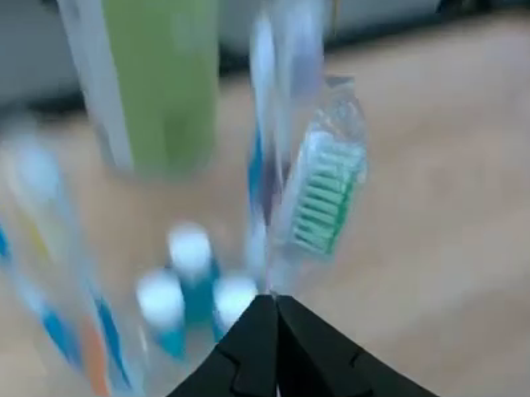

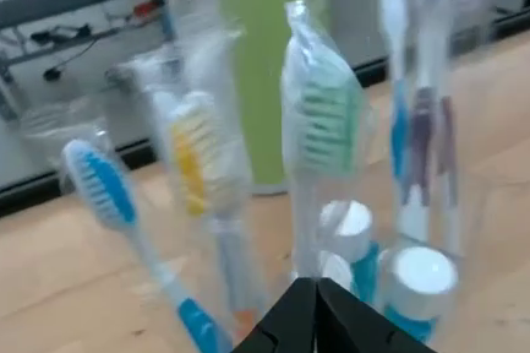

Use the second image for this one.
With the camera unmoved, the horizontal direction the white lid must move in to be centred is left.
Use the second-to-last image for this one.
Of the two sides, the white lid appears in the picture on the left.
